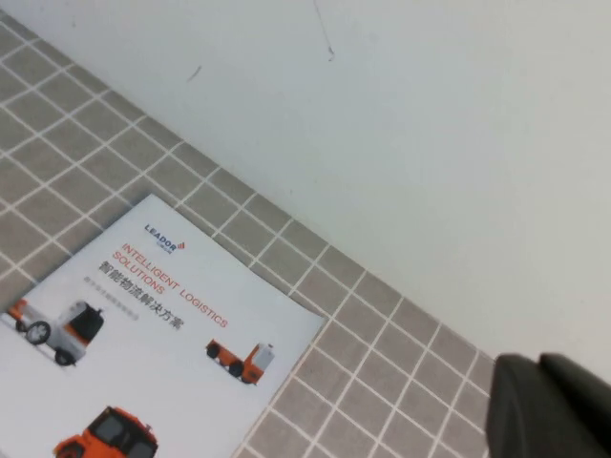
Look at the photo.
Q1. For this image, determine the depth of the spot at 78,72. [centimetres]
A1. Depth: 63.9 centimetres.

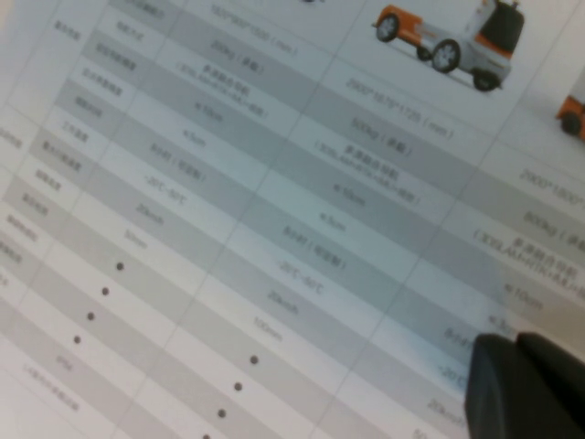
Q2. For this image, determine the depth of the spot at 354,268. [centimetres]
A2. Depth: 13.9 centimetres.

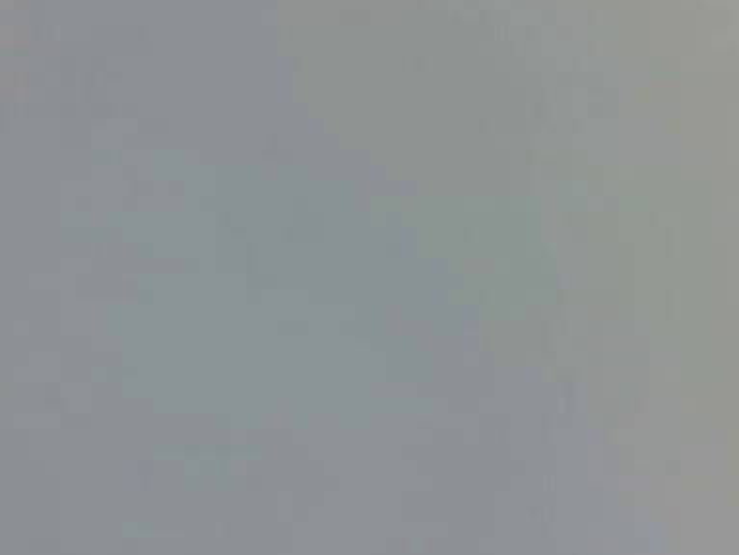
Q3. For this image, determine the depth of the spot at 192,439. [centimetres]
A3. Depth: 57.5 centimetres.

